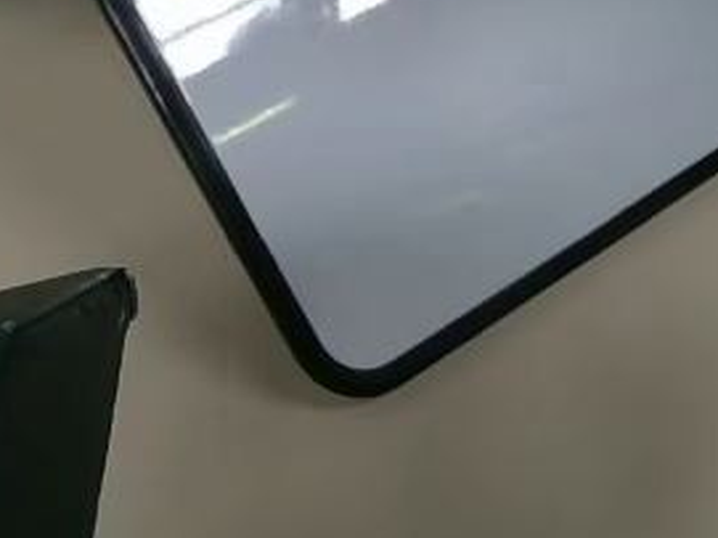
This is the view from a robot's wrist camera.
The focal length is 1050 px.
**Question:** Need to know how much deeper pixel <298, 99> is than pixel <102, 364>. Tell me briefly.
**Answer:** Depth difference is 8.5 cm.

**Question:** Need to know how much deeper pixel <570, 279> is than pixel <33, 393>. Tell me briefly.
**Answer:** Depth difference is 11.9 cm.

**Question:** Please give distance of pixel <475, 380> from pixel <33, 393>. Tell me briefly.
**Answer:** approx 11.6 cm

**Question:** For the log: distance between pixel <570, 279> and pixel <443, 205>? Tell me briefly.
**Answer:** approx 2.9 cm

